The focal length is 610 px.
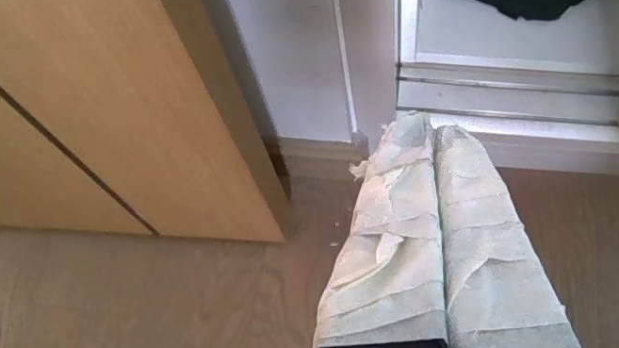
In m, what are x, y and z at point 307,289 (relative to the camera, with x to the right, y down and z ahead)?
(-0.001, 0.136, 0.730)

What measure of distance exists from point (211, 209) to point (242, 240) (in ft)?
0.393

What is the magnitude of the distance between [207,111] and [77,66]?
0.299 feet

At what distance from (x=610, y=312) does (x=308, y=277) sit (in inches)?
13.96

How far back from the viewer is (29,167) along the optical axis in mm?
590

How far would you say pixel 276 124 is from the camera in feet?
2.294

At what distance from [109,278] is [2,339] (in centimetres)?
13.5

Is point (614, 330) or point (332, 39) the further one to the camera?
point (614, 330)

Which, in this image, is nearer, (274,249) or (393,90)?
(393,90)

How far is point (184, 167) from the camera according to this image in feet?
1.816

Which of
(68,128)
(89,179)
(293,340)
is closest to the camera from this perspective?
(68,128)

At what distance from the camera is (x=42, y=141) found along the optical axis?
1.750 feet

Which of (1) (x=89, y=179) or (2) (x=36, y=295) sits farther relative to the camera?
(2) (x=36, y=295)

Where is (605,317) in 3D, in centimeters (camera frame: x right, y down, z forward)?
(34.1, 16.6, 67.8)

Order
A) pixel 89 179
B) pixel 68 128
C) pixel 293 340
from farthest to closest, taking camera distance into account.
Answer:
pixel 293 340 > pixel 89 179 > pixel 68 128

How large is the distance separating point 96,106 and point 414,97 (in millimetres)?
400

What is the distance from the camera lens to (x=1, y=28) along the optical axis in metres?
0.389

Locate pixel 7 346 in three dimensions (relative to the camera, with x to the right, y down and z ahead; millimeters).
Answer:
(-347, 199, 745)

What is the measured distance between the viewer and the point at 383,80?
62.4cm

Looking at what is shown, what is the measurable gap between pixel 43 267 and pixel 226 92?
441mm

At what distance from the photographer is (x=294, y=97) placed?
0.646 meters

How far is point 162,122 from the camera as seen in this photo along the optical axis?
47.7cm

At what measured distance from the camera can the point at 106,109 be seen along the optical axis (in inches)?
18.52
